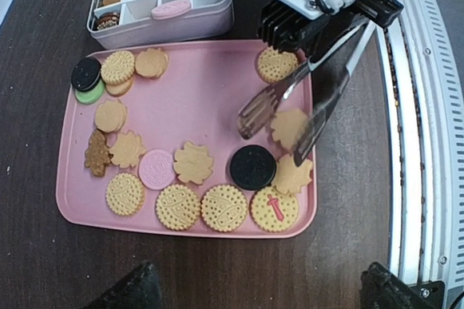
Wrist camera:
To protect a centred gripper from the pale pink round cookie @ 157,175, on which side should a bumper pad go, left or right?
left
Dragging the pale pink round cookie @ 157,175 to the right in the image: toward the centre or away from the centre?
toward the centre
